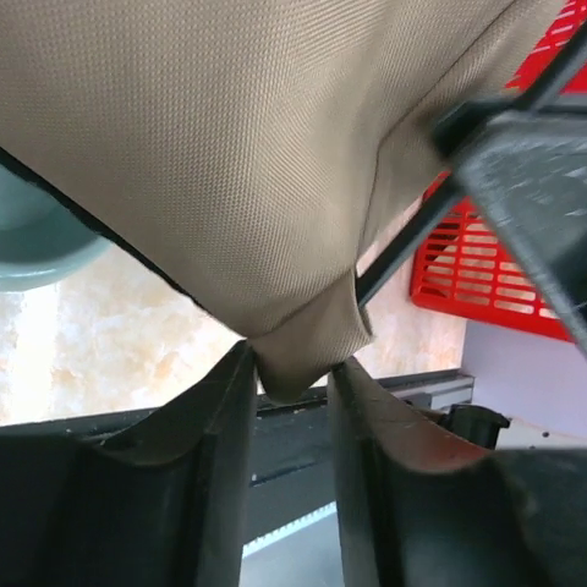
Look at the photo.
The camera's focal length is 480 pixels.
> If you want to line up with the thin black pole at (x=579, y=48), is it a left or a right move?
right
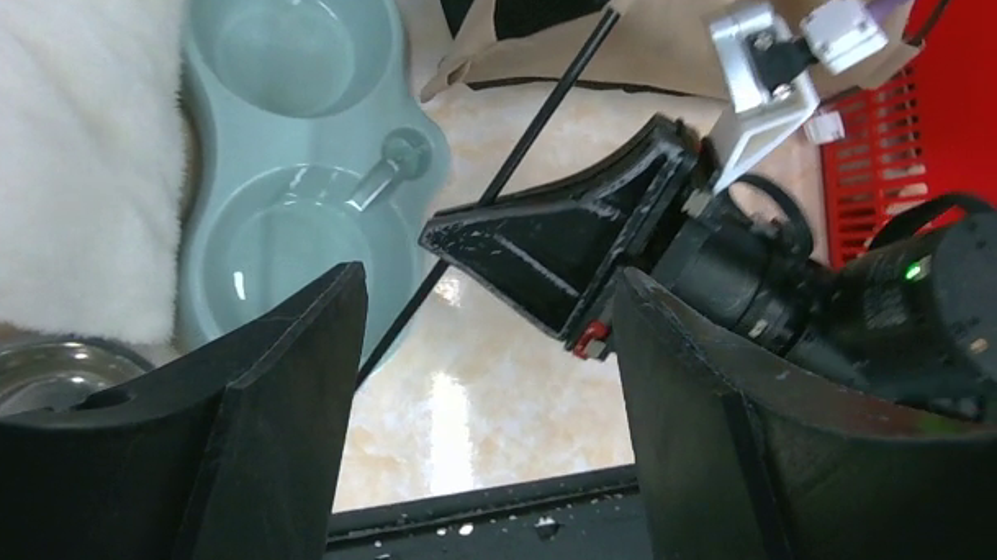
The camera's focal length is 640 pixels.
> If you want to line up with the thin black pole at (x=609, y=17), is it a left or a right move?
right
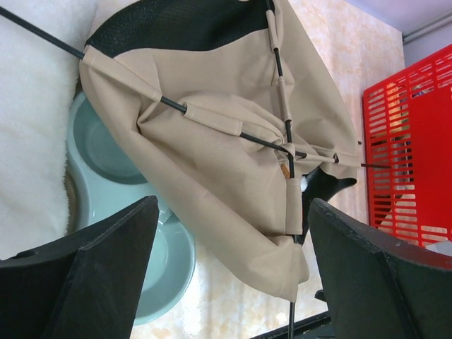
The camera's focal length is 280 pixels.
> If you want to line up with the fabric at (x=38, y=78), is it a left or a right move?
left
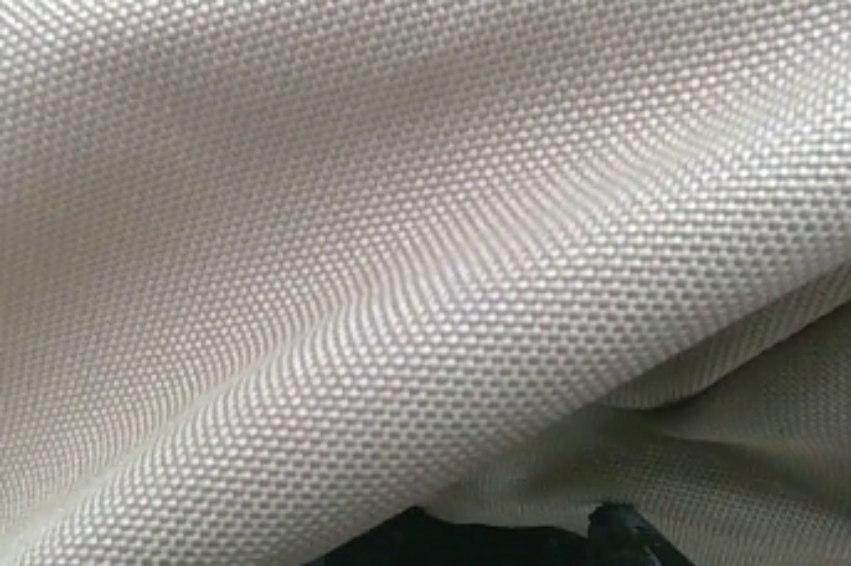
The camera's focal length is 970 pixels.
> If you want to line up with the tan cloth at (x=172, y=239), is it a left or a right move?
left
